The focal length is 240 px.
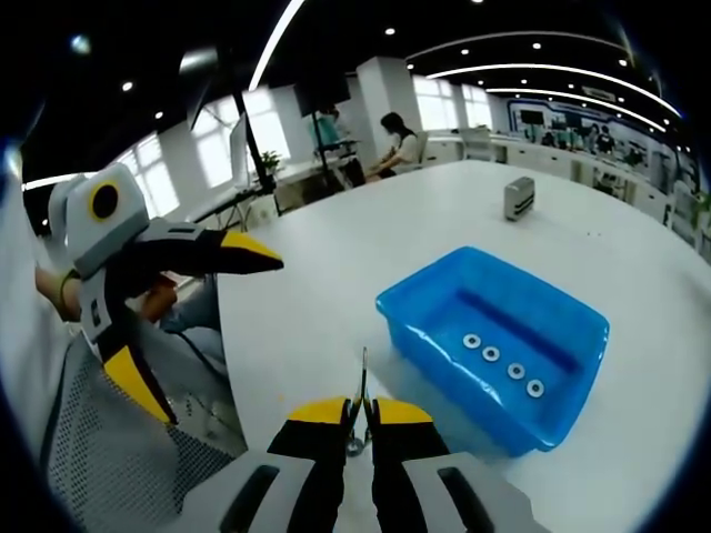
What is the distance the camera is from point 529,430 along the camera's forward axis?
3.14 inches

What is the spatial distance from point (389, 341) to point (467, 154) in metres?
3.077

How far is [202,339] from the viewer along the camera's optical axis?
0.495 metres

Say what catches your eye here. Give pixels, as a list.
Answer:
- tweezers [363, 383]

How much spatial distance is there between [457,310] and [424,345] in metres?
0.091

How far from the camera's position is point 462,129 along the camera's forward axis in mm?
2258

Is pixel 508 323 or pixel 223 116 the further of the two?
pixel 223 116

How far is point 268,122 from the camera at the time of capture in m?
3.234

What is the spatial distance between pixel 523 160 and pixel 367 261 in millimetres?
2588

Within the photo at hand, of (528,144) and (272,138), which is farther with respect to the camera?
(272,138)

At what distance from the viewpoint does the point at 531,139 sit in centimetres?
333.2

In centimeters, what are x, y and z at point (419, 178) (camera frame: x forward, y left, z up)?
(71.7, -20.6, 36.0)

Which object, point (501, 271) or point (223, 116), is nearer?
point (501, 271)

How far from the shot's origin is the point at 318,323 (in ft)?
0.834

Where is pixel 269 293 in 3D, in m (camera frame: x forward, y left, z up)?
(0.325, 0.129, -0.013)

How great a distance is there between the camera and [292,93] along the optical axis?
316.4 cm

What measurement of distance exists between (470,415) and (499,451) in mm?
37

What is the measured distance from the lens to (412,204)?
502mm
